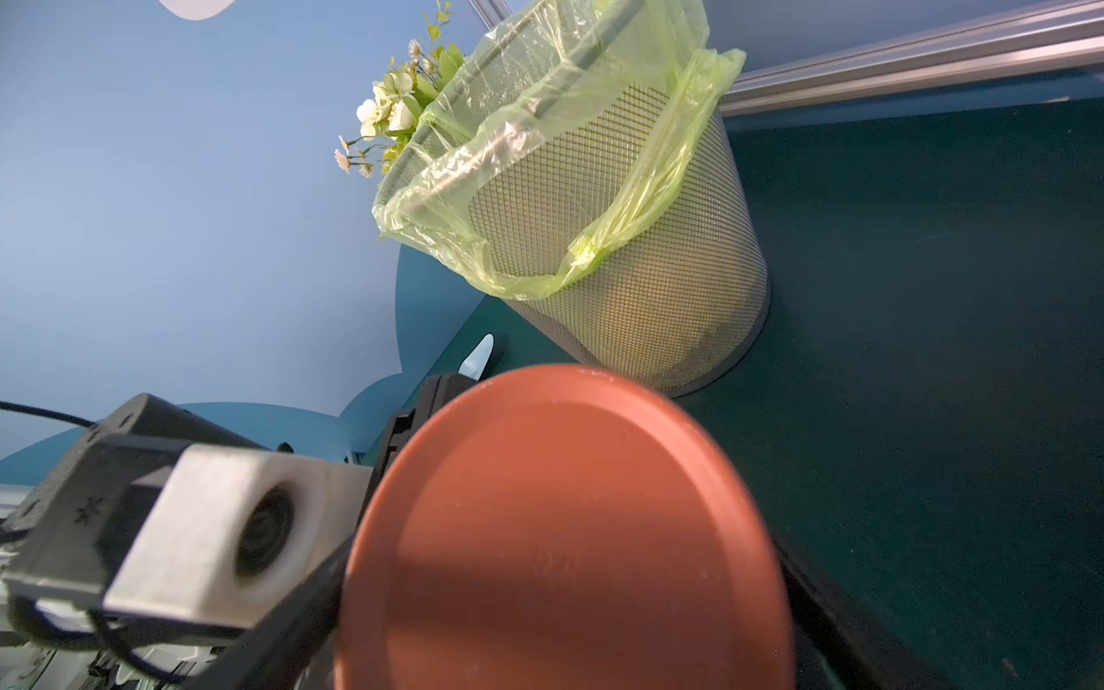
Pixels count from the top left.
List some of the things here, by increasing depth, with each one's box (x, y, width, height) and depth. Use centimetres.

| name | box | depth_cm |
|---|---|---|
| mesh trash can | [373, 0, 396, 395] | 20.7 |
| green plastic bag | [373, 0, 372, 300] | 38.0 |
| white flower bouquet | [334, 0, 131, 177] | 49.3 |

